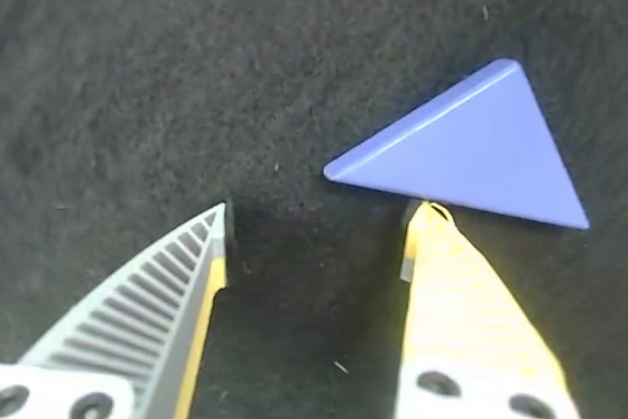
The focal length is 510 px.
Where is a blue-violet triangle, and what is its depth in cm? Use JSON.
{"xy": [465, 148], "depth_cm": 11.7}
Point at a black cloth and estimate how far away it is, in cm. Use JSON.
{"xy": [80, 14], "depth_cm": 10.8}
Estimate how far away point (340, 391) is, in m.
0.138
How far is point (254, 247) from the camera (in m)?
0.125
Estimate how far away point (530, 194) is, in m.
0.122
